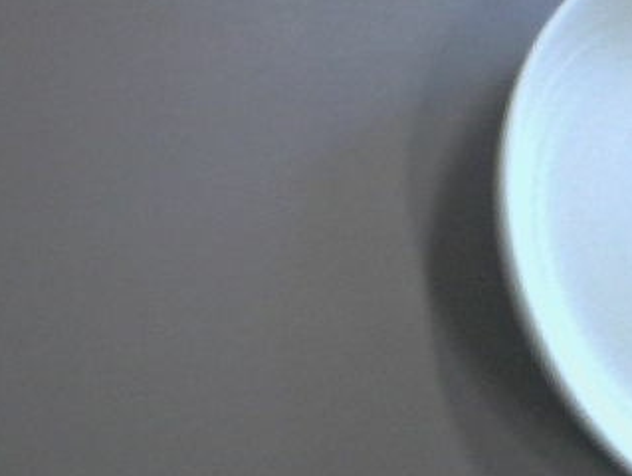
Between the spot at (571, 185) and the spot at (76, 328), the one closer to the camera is the spot at (76, 328).
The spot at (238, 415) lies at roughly 26 cm from the camera.
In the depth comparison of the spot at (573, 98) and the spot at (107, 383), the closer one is the spot at (107, 383).
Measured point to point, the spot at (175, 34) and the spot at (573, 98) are 14 cm apart.
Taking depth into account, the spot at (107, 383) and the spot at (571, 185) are 17 cm apart.
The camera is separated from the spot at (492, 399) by 29 cm.
